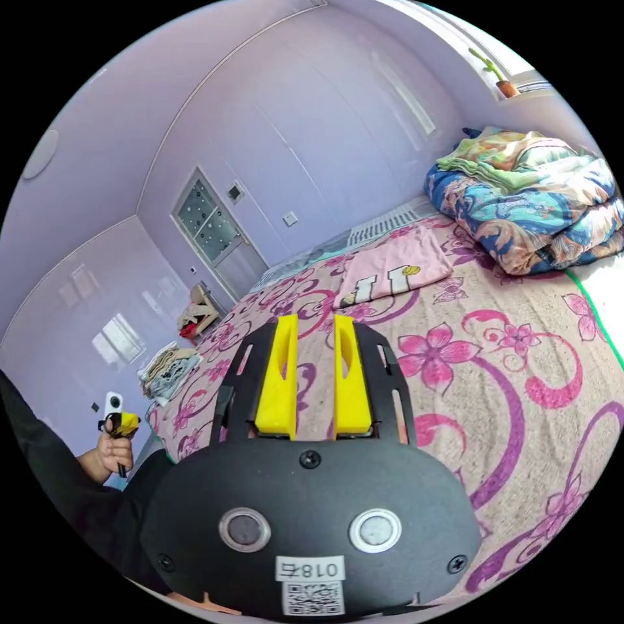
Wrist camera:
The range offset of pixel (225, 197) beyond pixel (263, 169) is 1 ft.
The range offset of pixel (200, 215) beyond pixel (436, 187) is 4 ft.
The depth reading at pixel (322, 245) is 5 ft.
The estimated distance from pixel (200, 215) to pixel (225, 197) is 2 ft.
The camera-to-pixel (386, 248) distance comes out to 2 ft.
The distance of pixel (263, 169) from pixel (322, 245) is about 3 ft.
